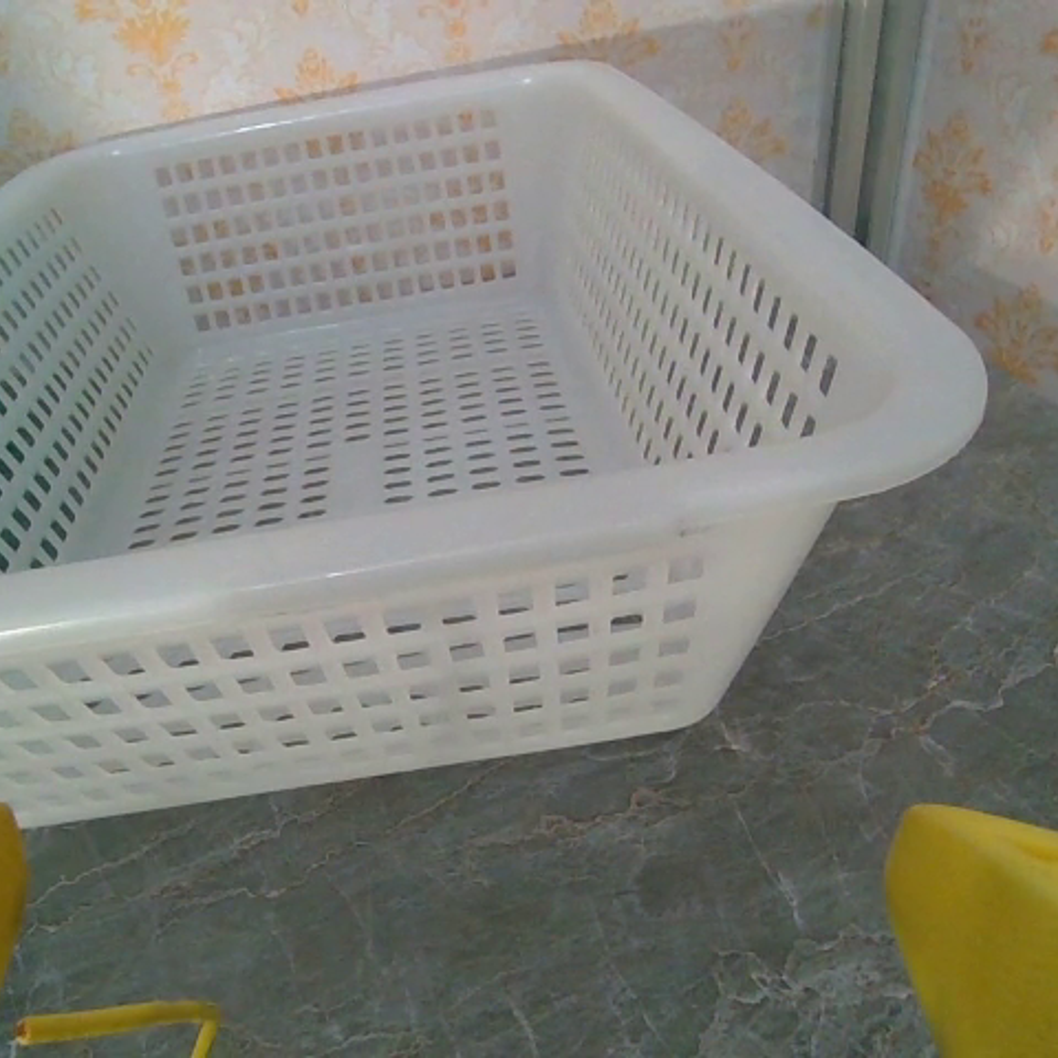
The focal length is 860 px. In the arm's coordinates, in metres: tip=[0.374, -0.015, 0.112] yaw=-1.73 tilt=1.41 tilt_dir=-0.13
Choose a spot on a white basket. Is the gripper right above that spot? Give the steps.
White basket: at (417, 424)
Going straight down, the gripper lands: below the picture
Error right in the picture ≈ -0.030 m
Error up in the picture ≈ 0.250 m
Picture right, in the arm's axes = (cos(yaw), sin(yaw)) = (cos(-1.73), sin(-1.73)) = (-0.159, -0.987)
Picture up, in the arm's axes = (-sin(yaw), cos(yaw)) = (0.987, -0.159)
Move = error right * picture right + error up * picture up = -0.030 * (-0.159, -0.987) + 0.250 * (0.987, -0.159) = (0.252, -0.010) m
Target = tip + move = (0.374, -0.015) + (0.252, -0.010) = (0.626, -0.025) m
Length of the move = sqrt(0.252^2 + (-0.010)^2) = 0.252 m
Lined up (within 0.02 m)? 0.252 >= 0.02, so no
